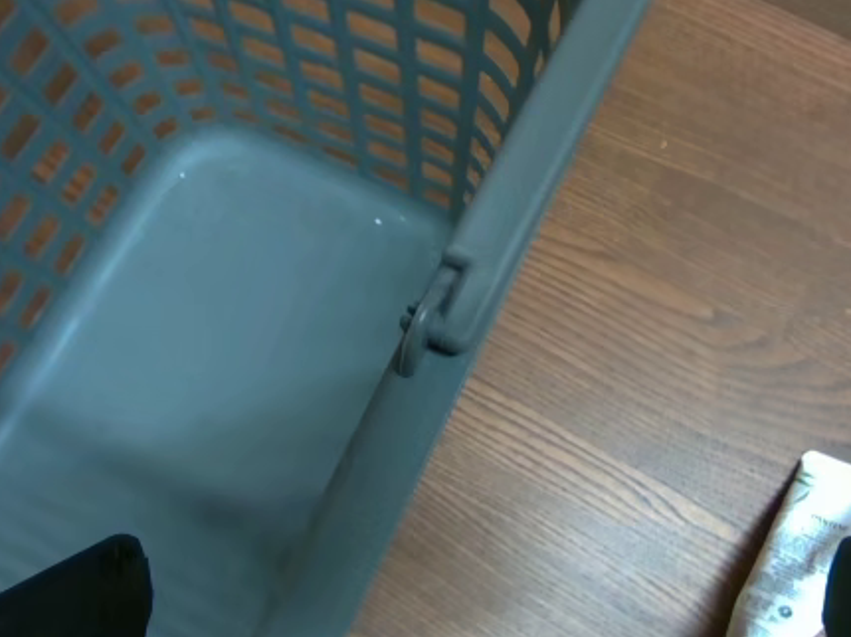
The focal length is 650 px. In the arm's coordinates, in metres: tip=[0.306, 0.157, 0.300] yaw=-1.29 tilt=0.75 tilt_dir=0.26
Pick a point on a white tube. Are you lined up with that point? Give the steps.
White tube: pixel (844, 503)
Where the gripper would land if lowered vertically: (463, 547)
Gap right in the picture ≈ 0.216 m
Gap up in the picture ≈ 0.026 m
Picture right, in the arm's axes = (cos(yaw), sin(yaw)) = (cos(-1.29), sin(-1.29)) = (0.277, -0.961)
Picture up, in the arm's axes = (-sin(yaw), cos(yaw)) = (0.961, 0.277)
Move = gap right · picture right + gap up · picture up = 0.216 · (0.277, -0.961) + 0.026 · (0.961, 0.277) = (0.085, -0.200) m
Goal = tip + move = (0.306, 0.157) + (0.085, -0.200) = (0.391, -0.043) m
Distance to move = √(0.085² + (-0.200)²) = 0.217 m
Lined up (within 0.02 m)? 0.217 ≥ 0.02, so no
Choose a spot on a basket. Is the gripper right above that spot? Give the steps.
Basket: pixel (196, 186)
Where the gripper would land if lowered vertically: (463, 547)
Gap right in the picture ≈ -0.180 m
Gap up in the picture ≈ 0.225 m
Picture right, in the arm's axes = (cos(yaw), sin(yaw)) = (cos(-1.29), sin(-1.29)) = (0.277, -0.961)
Picture up, in the arm's axes = (-sin(yaw), cos(yaw)) = (0.961, 0.277)
Move = gap right · picture right + gap up · picture up = -0.180 · (0.277, -0.961) + 0.225 · (0.961, 0.277) = (0.166, 0.235) m
Goal = tip + move = (0.306, 0.157) + (0.166, 0.235) = (0.472, 0.392) m
Distance to move = √(0.166² + 0.235²) = 0.288 m
Lined up (within 0.02 m)? 0.288 ≥ 0.02, so no
